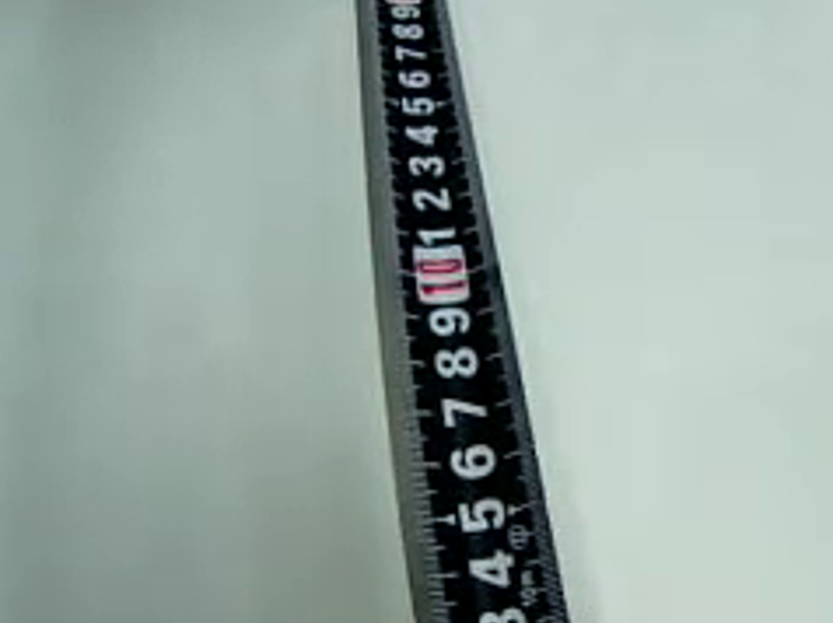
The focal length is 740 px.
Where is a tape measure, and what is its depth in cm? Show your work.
Location: (467, 474)
Endpoints: (390, 375), (513, 350)
Span in pixels = √((513 - 390)² + (375 - 350)²) = 126 px
Actual span ≈ 2.5 cm
Depth = focal length × actual span / span in pixels = 740 × 2.5 / 126 = 14.7 cm
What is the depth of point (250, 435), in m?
0.151
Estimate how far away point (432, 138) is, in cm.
16.7
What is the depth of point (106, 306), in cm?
16.4
